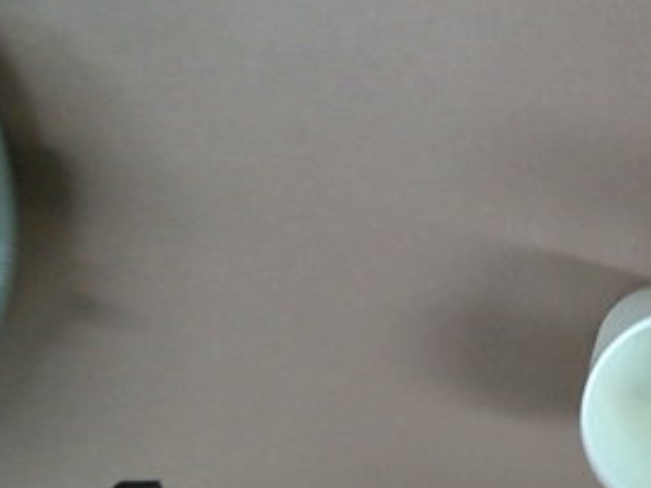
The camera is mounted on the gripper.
Operator: I want to know how far the spot at pixel x=327, y=472 is from the camera.
Robot: 42.9 centimeters
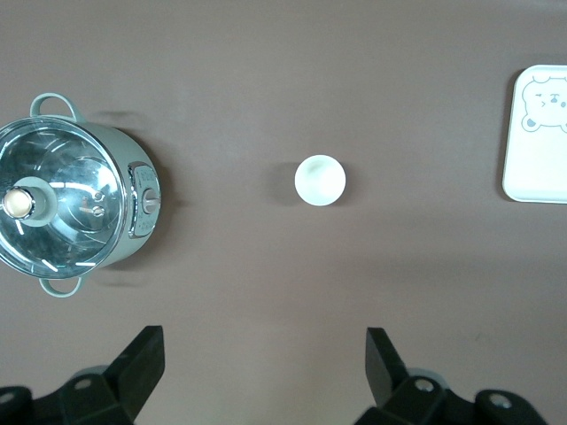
Operator: I want to know how far the spot at pixel x=429, y=191 is from the camera.
Robot: 59.5 centimeters
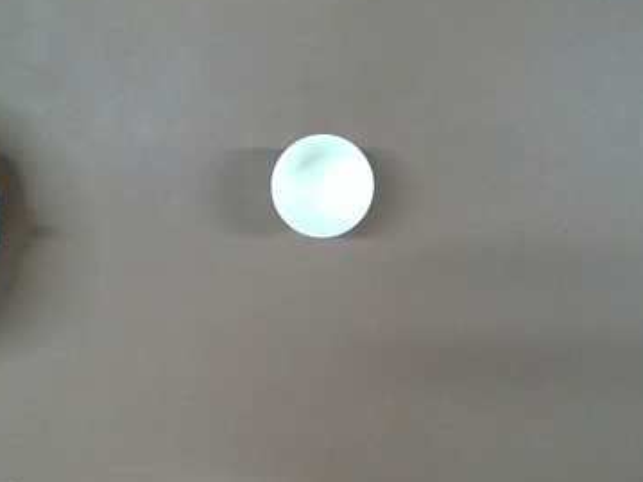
Operator: I want to know how far the spot at pixel x=101, y=129 is from the camera.
Robot: 59.8 centimeters
